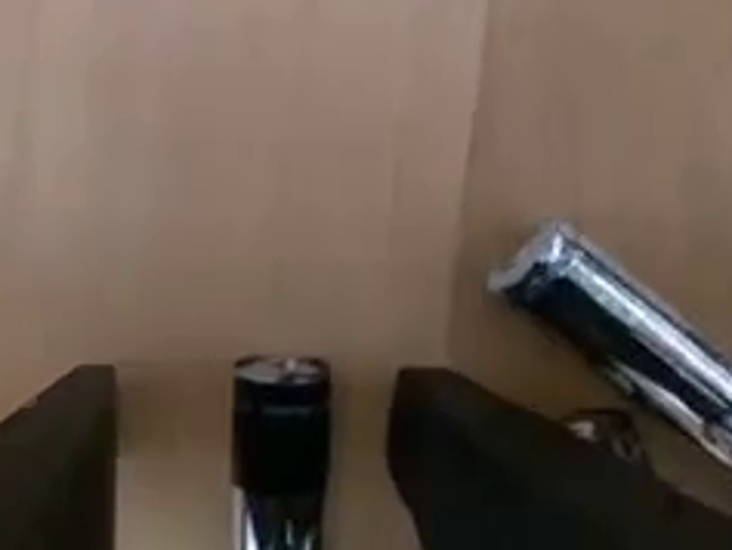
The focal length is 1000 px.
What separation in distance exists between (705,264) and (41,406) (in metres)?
0.064

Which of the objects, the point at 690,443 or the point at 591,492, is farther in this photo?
the point at 690,443

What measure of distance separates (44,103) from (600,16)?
0.053m

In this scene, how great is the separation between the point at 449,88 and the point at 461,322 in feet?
0.074

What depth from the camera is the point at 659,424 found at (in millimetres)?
104

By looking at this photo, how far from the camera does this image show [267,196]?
97 millimetres

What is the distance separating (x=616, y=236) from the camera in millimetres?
101

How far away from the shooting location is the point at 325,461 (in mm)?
100

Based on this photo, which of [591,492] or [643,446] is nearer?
[591,492]

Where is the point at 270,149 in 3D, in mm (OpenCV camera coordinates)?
(-9, -12, 96)

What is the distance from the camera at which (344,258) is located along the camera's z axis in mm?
98

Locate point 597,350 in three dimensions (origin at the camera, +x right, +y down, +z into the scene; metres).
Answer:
(0.021, 0.007, 0.100)

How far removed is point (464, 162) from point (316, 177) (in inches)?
0.56

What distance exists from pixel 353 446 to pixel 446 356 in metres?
0.013

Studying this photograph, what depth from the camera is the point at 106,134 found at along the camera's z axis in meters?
0.094

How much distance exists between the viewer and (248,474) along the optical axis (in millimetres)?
99

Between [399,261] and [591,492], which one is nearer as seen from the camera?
[591,492]

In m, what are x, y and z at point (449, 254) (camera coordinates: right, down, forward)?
(0.008, -0.002, 0.100)

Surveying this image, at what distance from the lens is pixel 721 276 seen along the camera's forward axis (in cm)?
10.3

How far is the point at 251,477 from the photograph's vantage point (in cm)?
9.9

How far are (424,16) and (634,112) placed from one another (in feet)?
0.072
